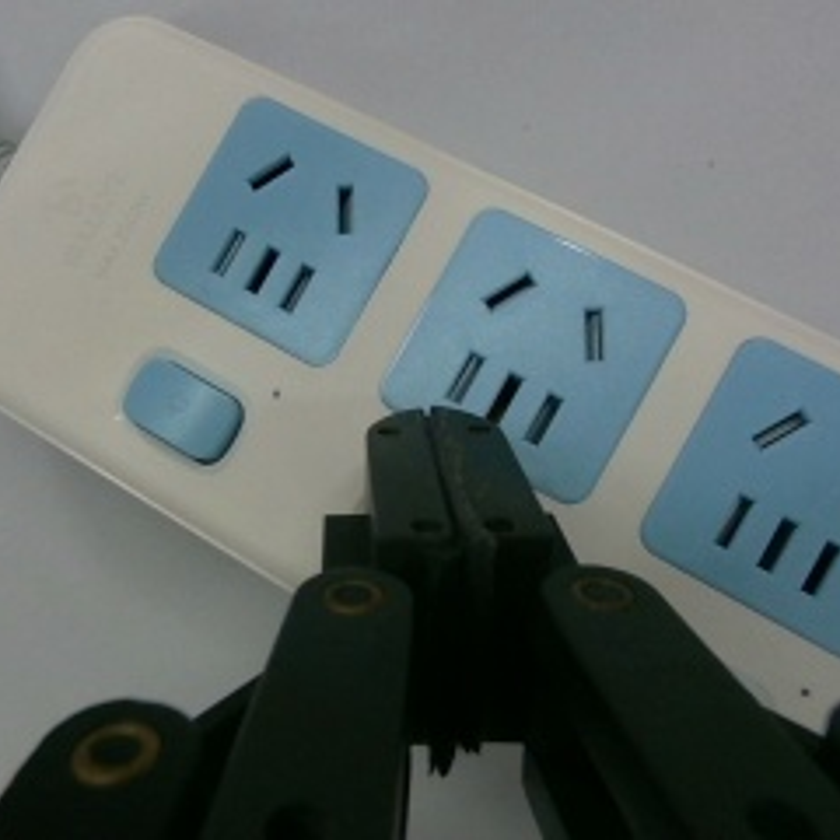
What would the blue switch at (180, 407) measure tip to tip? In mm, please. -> I'd put the blue switch at (180, 407) at 18 millimetres.
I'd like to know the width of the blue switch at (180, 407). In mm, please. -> Best guess: 11 millimetres.
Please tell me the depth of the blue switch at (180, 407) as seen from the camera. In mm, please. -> About 116 millimetres.
